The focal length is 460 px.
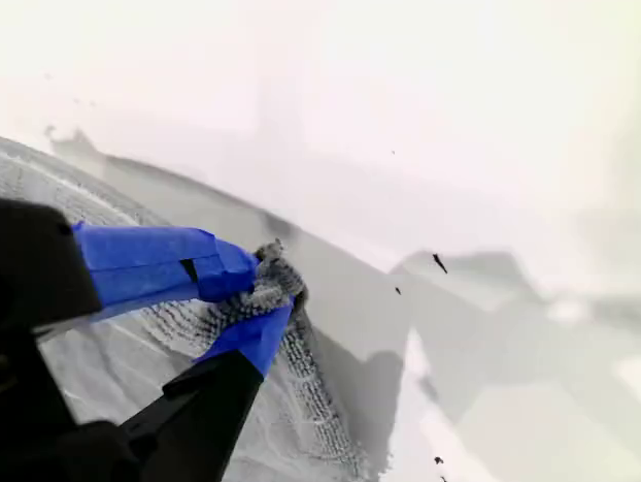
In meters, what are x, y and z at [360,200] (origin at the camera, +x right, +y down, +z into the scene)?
(0.013, -0.014, 0.158)

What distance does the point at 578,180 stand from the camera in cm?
13.1

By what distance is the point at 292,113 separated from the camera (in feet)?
0.517

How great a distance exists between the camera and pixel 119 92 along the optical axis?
182 millimetres

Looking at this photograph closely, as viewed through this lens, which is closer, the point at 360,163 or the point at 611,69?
the point at 611,69

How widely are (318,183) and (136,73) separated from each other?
82 mm

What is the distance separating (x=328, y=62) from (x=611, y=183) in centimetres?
9.0

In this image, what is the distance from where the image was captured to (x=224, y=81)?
0.163 meters

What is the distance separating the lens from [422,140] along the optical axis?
0.472ft

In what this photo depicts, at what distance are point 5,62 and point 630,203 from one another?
238 mm

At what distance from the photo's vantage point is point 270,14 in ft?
0.491

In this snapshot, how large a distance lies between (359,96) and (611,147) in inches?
2.86

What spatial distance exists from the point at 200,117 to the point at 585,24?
0.124 meters

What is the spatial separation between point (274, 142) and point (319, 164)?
0.018 meters

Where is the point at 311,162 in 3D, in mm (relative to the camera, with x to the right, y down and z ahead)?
(-3, -27, 160)

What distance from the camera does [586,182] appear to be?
5.14 inches

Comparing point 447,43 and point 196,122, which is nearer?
point 447,43

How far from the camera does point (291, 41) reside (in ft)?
0.491

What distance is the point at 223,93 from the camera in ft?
0.542

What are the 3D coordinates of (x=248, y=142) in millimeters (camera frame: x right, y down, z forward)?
(-26, -35, 167)
